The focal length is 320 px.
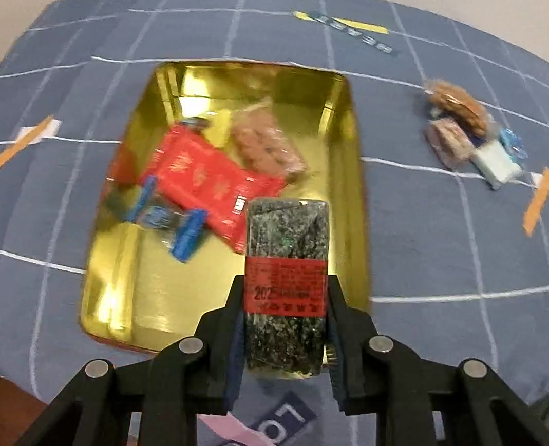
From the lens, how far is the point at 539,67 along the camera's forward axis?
0.417 m

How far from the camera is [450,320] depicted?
8.69 inches

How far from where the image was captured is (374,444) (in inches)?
7.02

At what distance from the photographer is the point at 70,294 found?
8.20 inches

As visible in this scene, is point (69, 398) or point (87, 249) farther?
point (87, 249)

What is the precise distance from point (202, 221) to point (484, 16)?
2.017 ft

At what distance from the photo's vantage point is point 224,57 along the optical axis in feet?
1.059

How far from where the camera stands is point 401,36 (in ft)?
1.237

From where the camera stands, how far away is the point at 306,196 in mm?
258

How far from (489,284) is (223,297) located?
22.9 centimetres

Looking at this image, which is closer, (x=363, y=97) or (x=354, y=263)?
(x=354, y=263)

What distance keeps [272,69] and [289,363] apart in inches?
9.38

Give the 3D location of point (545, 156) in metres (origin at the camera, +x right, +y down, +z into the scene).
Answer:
(0.372, -0.086, 0.310)

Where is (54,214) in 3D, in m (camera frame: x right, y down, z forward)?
(-0.196, -0.005, 0.231)

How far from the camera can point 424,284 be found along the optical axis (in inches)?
9.15

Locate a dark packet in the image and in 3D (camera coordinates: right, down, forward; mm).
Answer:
(288, 266), at (4, 14, 98)

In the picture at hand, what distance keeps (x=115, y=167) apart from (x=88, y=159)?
8.5cm
